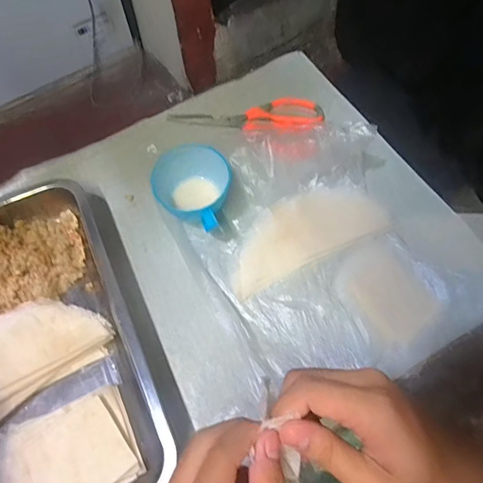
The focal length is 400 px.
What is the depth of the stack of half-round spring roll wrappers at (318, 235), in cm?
46.9
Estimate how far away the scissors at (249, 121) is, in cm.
53.7
